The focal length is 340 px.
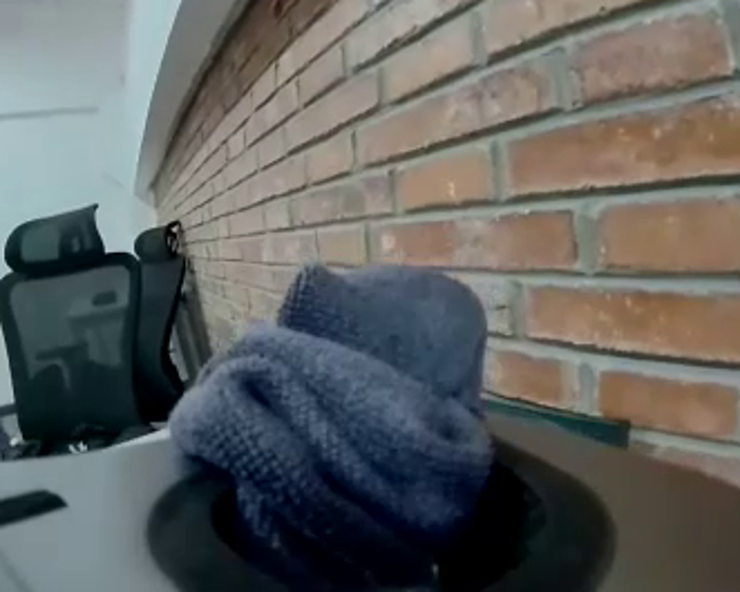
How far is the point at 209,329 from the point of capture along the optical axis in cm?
132.9

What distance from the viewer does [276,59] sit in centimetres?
46.9

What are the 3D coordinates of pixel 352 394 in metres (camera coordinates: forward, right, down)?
(0.065, -0.003, 0.019)

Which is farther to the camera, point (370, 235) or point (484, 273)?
point (370, 235)

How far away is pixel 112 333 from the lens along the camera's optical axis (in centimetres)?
80.0

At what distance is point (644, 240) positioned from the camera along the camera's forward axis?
0.18 metres

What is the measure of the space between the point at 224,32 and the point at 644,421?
35.70 inches

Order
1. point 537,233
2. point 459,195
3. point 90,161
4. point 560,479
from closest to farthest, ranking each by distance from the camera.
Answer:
point 560,479
point 537,233
point 459,195
point 90,161

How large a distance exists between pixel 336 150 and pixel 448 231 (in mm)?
197

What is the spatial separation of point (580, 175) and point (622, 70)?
77mm

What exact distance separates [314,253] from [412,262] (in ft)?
0.68

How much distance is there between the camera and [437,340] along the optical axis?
0.260 ft

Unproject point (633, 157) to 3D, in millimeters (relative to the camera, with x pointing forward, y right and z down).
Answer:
(168, 169, -83)

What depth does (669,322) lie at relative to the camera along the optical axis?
0.590 ft

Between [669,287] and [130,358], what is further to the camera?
[130,358]

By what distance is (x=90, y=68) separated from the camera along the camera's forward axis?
186.8 cm

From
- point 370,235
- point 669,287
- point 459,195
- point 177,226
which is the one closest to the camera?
point 669,287

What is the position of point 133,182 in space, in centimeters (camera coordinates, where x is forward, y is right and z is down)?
(191.8, -159.5, -70.3)

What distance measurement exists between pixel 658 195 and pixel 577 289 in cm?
8.7

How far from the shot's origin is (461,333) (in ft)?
0.27

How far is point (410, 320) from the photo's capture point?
7.8 cm

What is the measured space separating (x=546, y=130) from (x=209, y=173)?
3.066 feet

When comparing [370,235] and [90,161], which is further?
[90,161]
